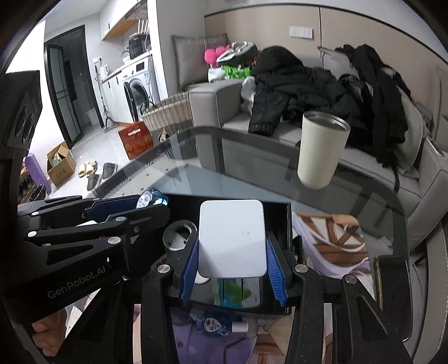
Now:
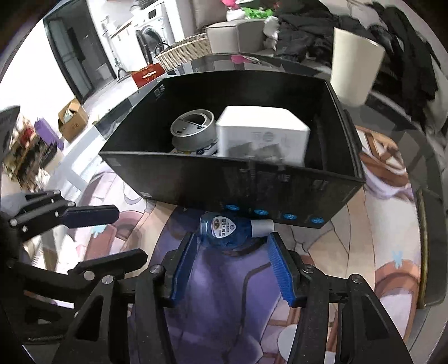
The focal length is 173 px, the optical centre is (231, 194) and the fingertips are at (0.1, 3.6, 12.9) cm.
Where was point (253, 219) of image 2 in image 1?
[233, 321]
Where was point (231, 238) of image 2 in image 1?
[217, 331]
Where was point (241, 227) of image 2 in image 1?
[224, 325]
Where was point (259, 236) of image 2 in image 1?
[237, 331]
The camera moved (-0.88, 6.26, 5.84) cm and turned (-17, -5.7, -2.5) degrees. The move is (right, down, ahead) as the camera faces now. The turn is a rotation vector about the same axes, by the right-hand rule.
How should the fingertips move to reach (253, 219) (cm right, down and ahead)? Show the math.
Same point in image 1: (233, 321)
Lens distortion: too large to triangulate
Depth by eye ≈ 13.0 cm
Right of the camera = (x - centre x) · depth / focal length = (253 - 231) · 13.0 / 173 = 1.7 cm
Down from the camera = (y - centre y) · depth / focal length = (219 - 194) · 13.0 / 173 = 1.9 cm
From the fingertips = (right, down, depth) - fingertips = (1.7, 1.9, 13.0) - (0.1, 3.6, 12.9) = (1.6, -1.7, 0.1) cm
Between the fingers? maybe
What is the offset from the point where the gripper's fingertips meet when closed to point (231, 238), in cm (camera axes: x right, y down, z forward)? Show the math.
Same point in image 1: (217, 331)
Lens distortion: too large to triangulate
Depth by eye ≈ 11.9 cm
Right of the camera ≈ 0.0 cm
Down from the camera ≈ 3.2 cm
From the fingertips = (right, down, depth) - fingertips = (0.0, 3.2, 11.9) - (0.1, 3.6, 12.9) = (-0.1, -0.4, -1.0) cm
Between the fingers? yes
